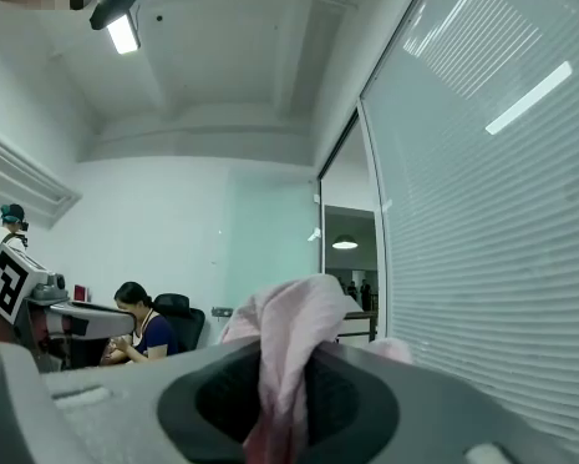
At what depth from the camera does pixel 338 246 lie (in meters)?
3.608

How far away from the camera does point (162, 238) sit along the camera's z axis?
1.558 meters

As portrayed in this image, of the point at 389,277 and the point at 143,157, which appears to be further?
the point at 143,157

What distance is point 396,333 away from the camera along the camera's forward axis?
0.614 m

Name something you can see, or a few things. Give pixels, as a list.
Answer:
- pink fabric [285,338]

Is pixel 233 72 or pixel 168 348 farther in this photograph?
pixel 233 72

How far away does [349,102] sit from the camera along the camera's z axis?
3.906 feet

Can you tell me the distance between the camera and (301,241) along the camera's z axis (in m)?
1.741

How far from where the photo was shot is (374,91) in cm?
89.6

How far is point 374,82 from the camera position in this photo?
2.916 ft

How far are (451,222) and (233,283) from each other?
153.2cm

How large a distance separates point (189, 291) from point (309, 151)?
6.454 ft

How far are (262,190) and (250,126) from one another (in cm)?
97.1

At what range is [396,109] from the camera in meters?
0.719

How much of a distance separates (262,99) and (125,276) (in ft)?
8.695

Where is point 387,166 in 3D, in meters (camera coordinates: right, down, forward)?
(0.453, -0.306, 0.797)

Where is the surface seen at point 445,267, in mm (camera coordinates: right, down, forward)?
(470, 99, 468)

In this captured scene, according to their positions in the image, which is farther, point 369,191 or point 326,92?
point 369,191
